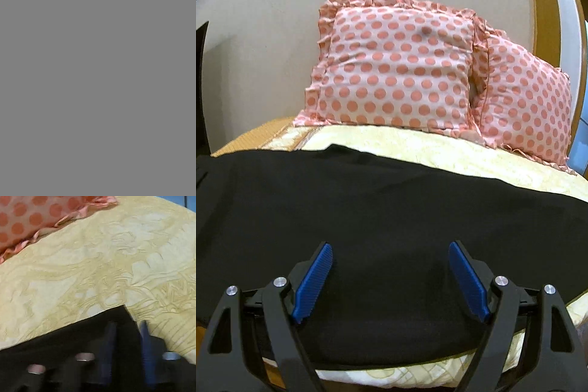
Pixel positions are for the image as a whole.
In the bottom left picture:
Q: Please tell me the depth of the surface at column 71, row 252 as seen from the camera. [mm] No need to be exact. Leave out the unit.
A: 215
Q: Roughly how far is the surface at column 169, row 256 from the surface at column 170, row 228 in the actual scene? [mm] No need to be exact. Leave out the unit.
A: 55
Q: What's the depth to the surface at column 121, row 325? [mm] No need to be exact. Leave out the unit.
A: 122
Q: Estimate the distance between the camera and the surface at column 170, row 228. [mm] No need to be exact. Leave out the unit.
A: 178
Q: The surface at column 169, row 256 or the surface at column 183, row 281: which one is nearer the camera?
A: surface at column 183, row 281
Q: I want to know how far the surface at column 83, row 252 is from the surface at column 70, row 305. [mm] No need to be exact. Leave out the unit.
A: 80
Q: quick q: the surface at column 83, row 252 farther from cam than the surface at column 70, row 305?
A: Yes.
Q: The surface at column 121, row 325 to the surface at column 71, row 252, how far? [mm] No need to be exact. Leave out the unit.
A: 134
